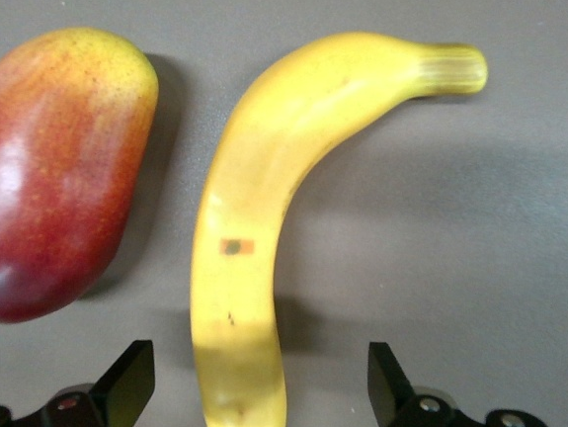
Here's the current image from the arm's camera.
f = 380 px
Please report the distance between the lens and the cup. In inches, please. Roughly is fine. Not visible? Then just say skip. skip
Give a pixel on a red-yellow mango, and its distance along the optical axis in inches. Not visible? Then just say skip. x=54, y=171, 5 in
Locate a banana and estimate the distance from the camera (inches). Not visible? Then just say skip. x=252, y=245, 5 in
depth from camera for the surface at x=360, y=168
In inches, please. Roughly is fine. 6
